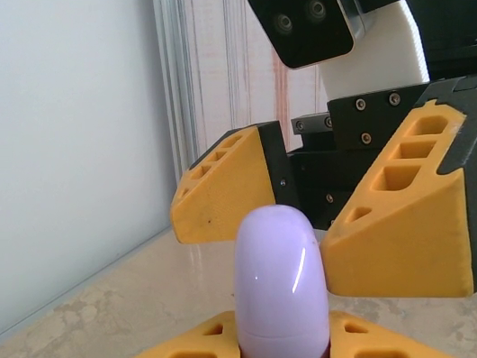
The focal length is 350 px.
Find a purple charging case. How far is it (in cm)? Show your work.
Location: (276, 293)
Edges: (236, 307), (328, 307)
Apparent size = 328 − 236 = 92 px
True size ≈ 1.9 cm
Depth = focal length × true size ÷ apparent size = 350 × 1.9 ÷ 92 = 7.2 cm
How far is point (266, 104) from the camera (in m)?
0.743
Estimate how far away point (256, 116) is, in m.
0.761
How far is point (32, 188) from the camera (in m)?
0.589
